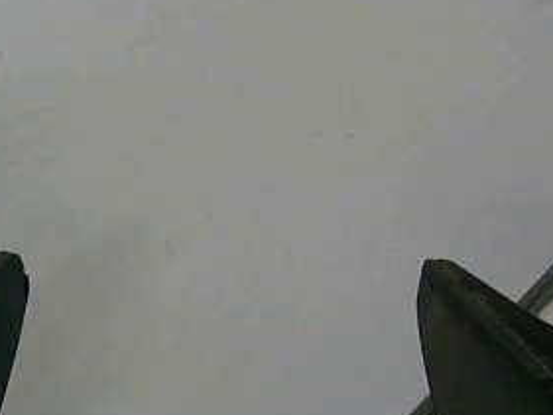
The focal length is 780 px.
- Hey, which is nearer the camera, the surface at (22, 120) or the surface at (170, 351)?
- The surface at (22, 120)
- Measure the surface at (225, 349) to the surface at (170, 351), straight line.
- 34 millimetres
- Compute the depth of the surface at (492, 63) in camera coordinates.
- 495 millimetres
